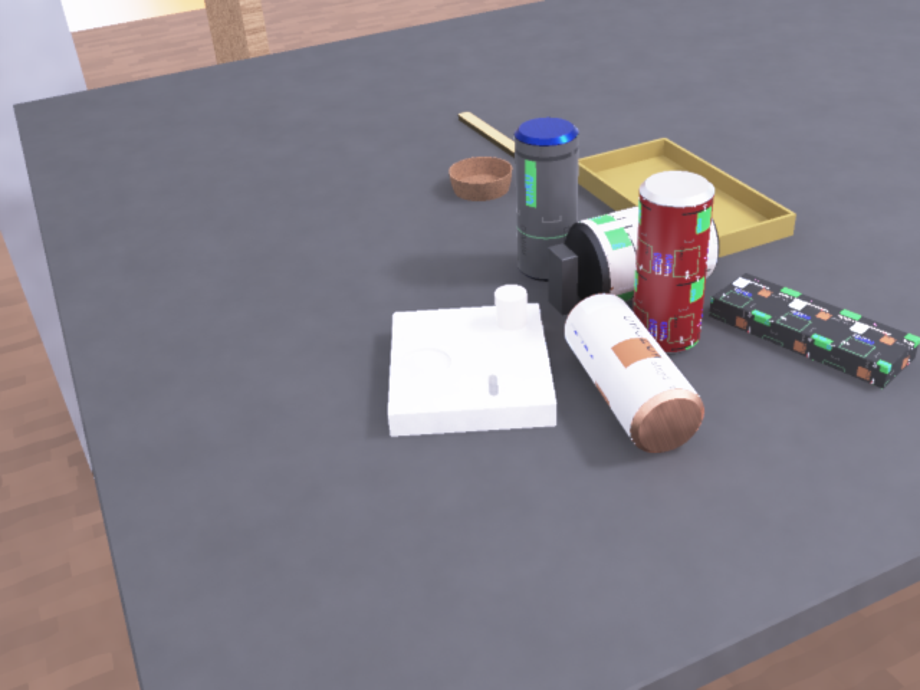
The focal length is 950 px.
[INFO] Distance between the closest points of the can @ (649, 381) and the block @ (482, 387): 1.6 cm
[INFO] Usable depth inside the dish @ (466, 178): 1.9 cm
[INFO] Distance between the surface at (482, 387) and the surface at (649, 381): 12.3 cm
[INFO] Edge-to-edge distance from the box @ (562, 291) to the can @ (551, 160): 2.6 cm
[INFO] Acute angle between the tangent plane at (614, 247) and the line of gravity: 47°
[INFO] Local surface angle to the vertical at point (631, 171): 89°
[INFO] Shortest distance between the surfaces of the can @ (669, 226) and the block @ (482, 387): 7.2 cm
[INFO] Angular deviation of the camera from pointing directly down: 55°
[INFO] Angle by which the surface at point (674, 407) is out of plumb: 0°
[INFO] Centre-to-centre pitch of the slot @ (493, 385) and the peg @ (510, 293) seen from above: 8.3 cm
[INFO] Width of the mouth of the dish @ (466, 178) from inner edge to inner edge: 6.4 cm
